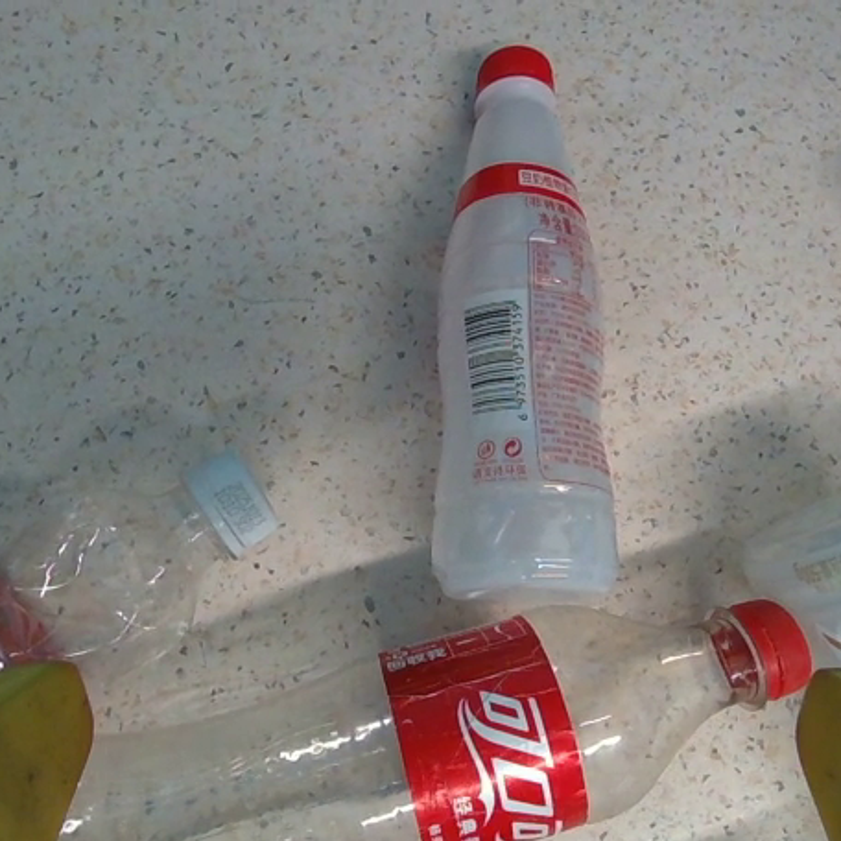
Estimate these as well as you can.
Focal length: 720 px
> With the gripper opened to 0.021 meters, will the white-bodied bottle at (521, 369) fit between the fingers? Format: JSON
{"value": false}
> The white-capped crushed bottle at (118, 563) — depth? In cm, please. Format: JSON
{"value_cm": 24.0}
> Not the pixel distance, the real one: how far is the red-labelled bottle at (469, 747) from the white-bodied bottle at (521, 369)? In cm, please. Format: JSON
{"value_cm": 10.5}
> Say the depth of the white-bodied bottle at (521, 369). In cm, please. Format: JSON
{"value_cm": 21.2}
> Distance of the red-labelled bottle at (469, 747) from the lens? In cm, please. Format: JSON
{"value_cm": 18.3}
